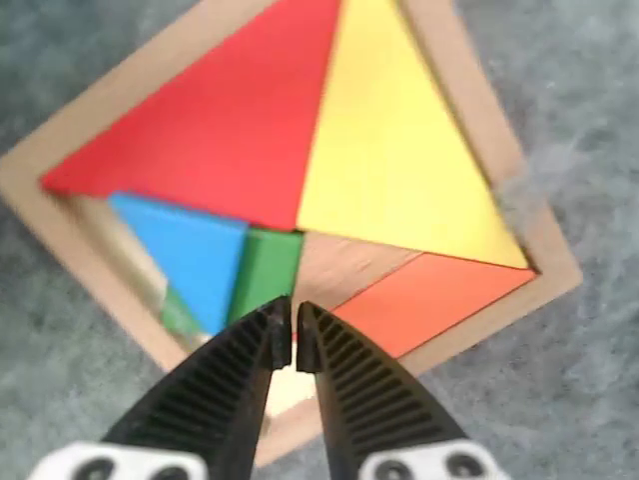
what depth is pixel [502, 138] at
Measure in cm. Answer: 11.9 centimeters
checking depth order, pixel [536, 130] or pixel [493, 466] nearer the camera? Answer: pixel [493, 466]
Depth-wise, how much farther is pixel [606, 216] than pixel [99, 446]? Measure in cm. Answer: 6.4 centimeters
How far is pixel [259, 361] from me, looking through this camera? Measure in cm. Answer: 9.9 centimeters
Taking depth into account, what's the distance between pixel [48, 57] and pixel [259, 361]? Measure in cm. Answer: 9.4 centimeters
